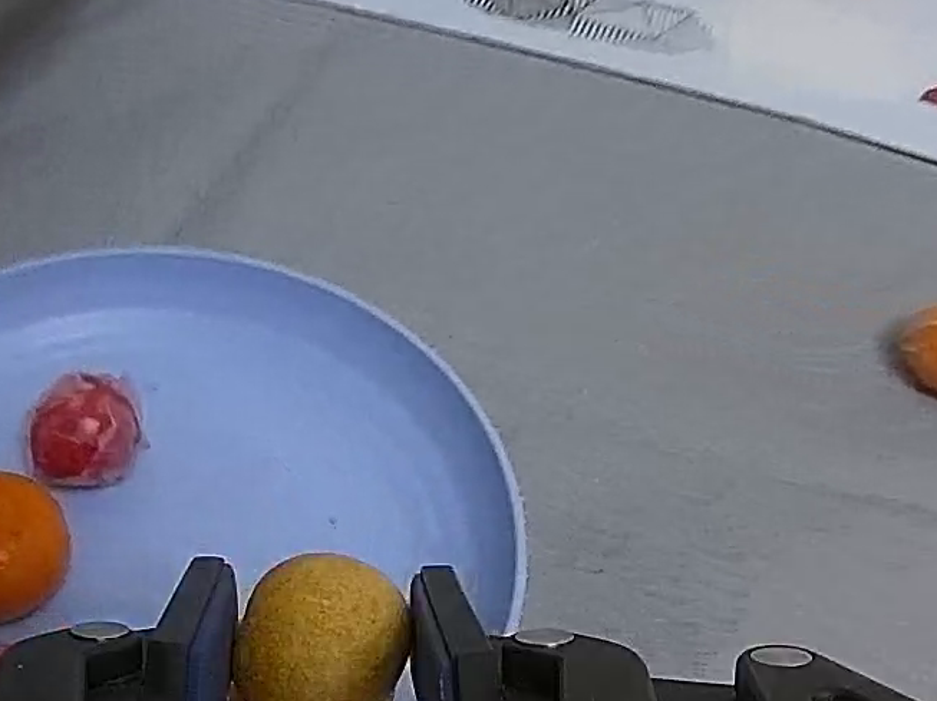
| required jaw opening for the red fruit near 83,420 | 3 cm. |
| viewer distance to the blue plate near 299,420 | 30 cm. |
